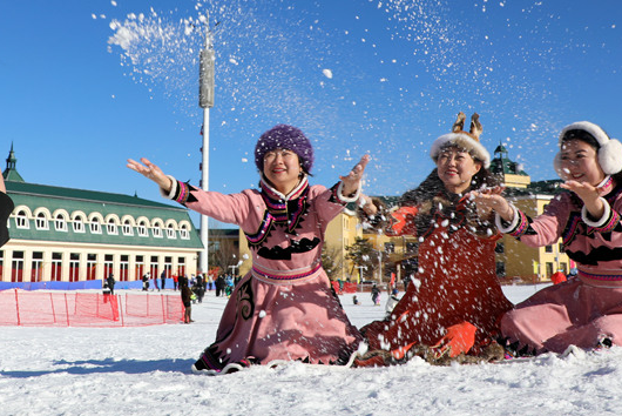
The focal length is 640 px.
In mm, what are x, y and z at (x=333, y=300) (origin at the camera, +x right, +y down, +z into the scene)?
(160, 650, 4572)

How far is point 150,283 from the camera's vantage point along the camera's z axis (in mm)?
46534

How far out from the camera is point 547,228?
14.7 ft

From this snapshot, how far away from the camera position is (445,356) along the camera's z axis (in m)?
4.17

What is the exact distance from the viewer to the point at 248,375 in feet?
12.6

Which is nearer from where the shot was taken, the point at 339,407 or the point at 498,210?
the point at 339,407

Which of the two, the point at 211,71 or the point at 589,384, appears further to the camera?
the point at 211,71

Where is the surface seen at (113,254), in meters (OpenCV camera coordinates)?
(-15.41, 3.61, 49.68)

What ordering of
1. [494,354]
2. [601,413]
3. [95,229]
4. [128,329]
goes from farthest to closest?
1. [95,229]
2. [128,329]
3. [494,354]
4. [601,413]

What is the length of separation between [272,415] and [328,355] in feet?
5.06

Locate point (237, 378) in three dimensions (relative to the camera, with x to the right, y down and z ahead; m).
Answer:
(-0.43, 0.99, 3.74)

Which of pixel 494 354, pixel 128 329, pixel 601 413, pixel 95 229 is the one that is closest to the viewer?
pixel 601 413

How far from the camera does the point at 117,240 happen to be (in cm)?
4961

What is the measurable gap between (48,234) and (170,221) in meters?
10.9

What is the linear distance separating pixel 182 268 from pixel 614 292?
167 feet

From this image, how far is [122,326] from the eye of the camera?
1613 cm

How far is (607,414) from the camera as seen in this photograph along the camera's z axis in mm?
2384

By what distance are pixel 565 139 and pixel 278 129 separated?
6.69ft

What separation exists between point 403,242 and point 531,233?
1.30 m

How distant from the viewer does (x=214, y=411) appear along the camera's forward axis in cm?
280

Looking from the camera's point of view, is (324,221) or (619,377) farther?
(324,221)

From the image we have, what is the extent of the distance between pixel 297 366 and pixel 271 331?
1.53 feet

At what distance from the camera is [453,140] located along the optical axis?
4.95m
